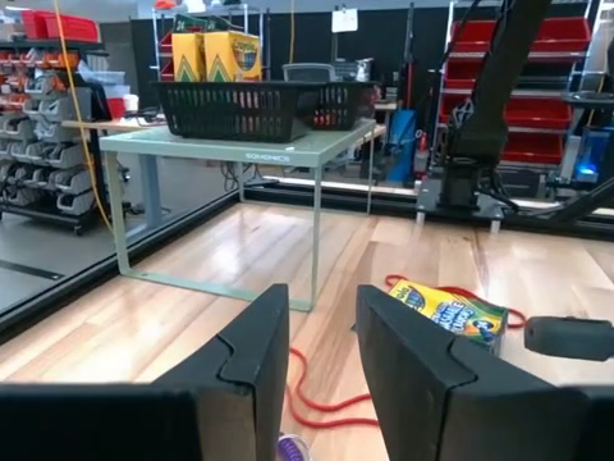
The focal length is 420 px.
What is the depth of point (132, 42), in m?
4.61
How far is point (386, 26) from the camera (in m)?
3.46
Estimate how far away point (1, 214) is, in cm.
309.5
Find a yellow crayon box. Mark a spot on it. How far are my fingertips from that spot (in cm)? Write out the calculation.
Where the fingertips would meet: at (325, 306), depth ≈ 11.0 cm
Yellow crayon box: at (476, 319), depth ≈ 34.4 cm
Forward = object depth - fingertip depth = 34.4 - 11.0 = 23.4 cm
Right of the fingertips ≈ 14.8 cm
Down from the fingertips ≈ 5.2 cm
Distance = sqrt(forward^2 + right^2 + down^2) = sqrt(23.4^2 + 14.8^2 + 5.2^2) = 28.2 cm
